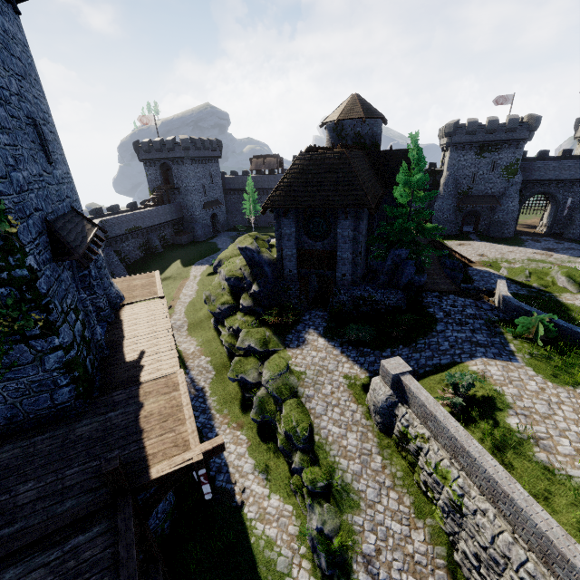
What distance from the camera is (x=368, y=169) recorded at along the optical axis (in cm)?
2366

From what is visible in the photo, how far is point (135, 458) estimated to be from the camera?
781 centimetres

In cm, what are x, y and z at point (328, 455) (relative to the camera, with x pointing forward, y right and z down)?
(1261, 167, 719)

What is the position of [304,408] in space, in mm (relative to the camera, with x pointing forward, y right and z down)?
(14508, 748, 5916)

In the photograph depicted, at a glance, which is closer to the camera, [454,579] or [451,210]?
[454,579]

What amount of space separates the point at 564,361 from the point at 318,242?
13678 millimetres

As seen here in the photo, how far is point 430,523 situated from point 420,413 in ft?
12.0

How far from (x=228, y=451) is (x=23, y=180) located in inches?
534

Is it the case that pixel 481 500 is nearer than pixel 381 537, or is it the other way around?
pixel 481 500

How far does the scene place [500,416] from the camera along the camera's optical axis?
34.8 ft

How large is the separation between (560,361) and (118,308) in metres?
21.9

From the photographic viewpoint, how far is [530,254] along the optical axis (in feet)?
124

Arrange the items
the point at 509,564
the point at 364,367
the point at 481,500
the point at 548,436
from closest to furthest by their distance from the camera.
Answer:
the point at 509,564 < the point at 481,500 < the point at 548,436 < the point at 364,367

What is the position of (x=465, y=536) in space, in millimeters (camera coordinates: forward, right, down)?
(9234, 5584, 7835)

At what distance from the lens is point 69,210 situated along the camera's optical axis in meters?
12.8

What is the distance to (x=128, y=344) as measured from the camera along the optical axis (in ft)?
42.7

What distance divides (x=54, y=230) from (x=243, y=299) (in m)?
12.4

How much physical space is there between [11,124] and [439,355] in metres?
18.9

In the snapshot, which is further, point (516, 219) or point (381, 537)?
point (516, 219)

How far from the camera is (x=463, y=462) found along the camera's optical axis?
963 cm

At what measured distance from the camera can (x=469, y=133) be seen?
4334cm

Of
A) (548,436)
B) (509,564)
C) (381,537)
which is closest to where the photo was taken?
(509,564)

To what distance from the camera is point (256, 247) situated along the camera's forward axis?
2164cm
